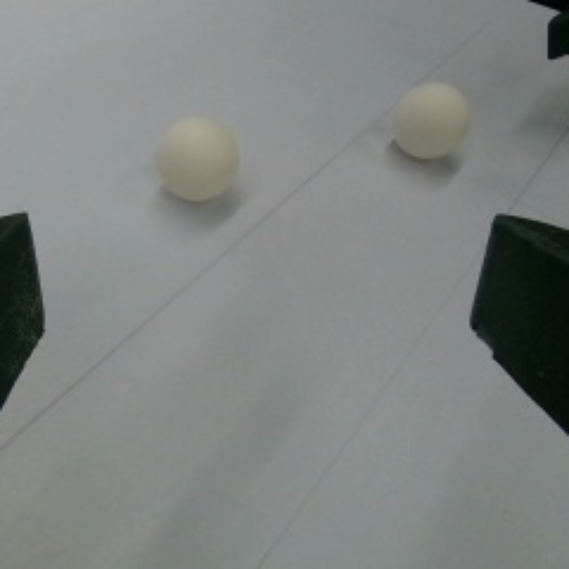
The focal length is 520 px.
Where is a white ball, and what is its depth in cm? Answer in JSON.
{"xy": [432, 110], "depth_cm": 26.6}
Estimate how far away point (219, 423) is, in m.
0.191
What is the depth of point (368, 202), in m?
0.269
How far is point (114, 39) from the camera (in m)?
0.350
